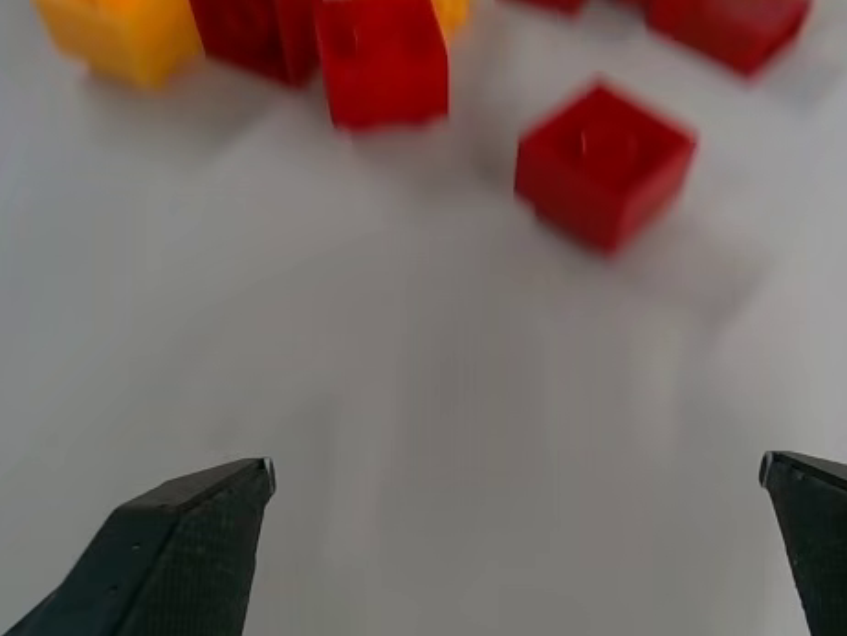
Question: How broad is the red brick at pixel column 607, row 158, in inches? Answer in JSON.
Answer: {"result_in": 1.6}

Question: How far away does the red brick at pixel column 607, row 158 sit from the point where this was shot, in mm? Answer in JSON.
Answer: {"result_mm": 182}

